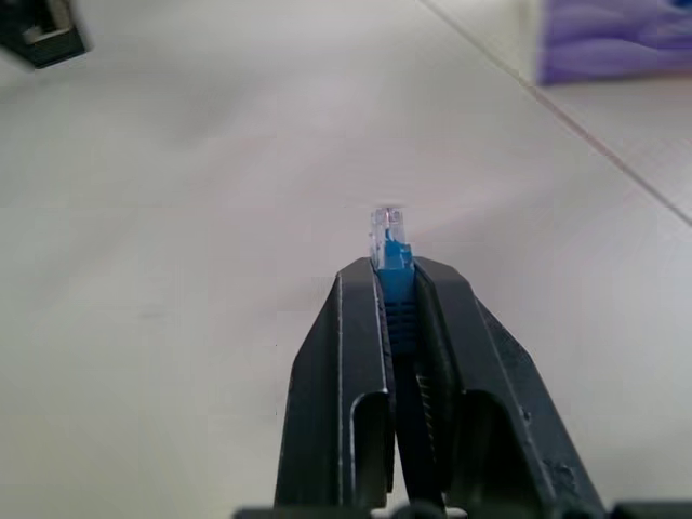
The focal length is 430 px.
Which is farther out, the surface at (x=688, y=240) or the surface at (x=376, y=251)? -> The surface at (x=688, y=240), by depth.
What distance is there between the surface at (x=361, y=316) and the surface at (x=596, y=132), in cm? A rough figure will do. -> It's about 20 cm.
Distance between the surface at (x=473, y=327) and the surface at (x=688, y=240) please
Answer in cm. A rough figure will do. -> About 15 cm.
